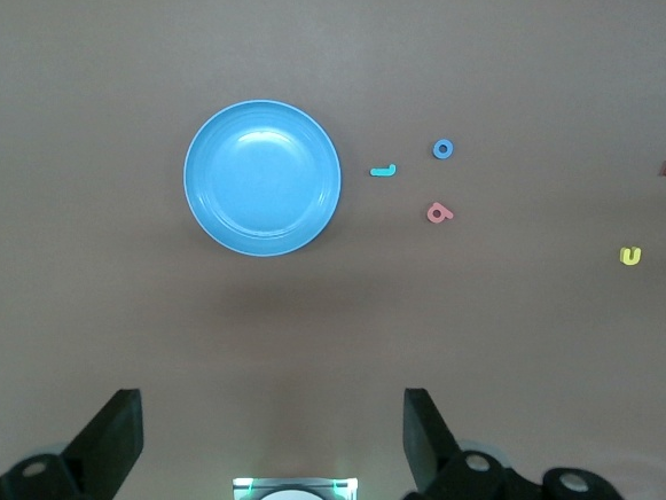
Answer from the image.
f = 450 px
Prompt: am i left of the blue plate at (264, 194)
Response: no

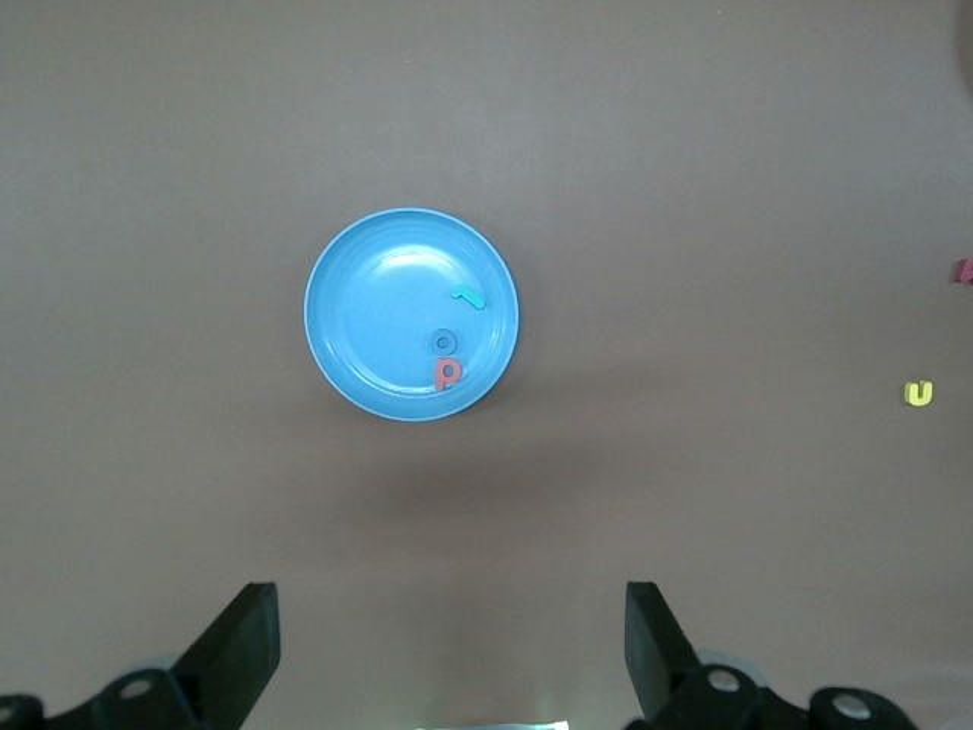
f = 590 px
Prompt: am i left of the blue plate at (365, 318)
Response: no

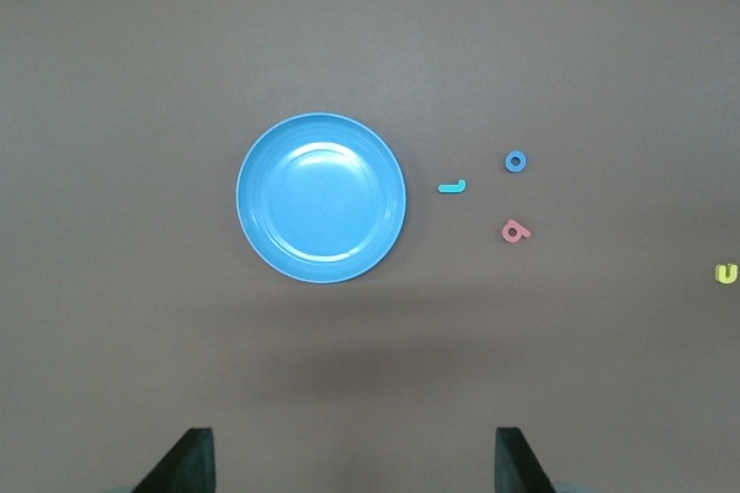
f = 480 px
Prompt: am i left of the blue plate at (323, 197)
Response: no

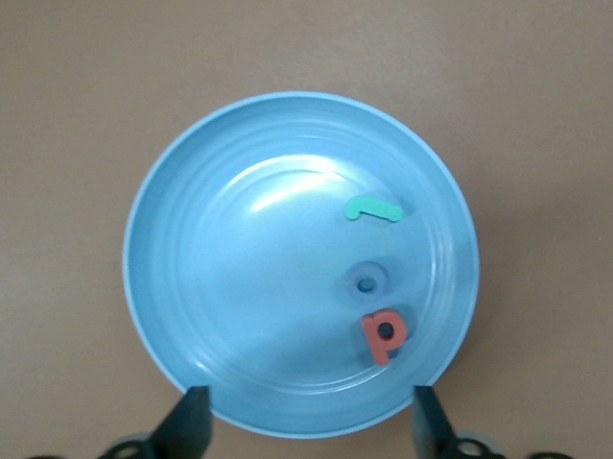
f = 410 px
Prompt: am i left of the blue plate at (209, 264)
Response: no

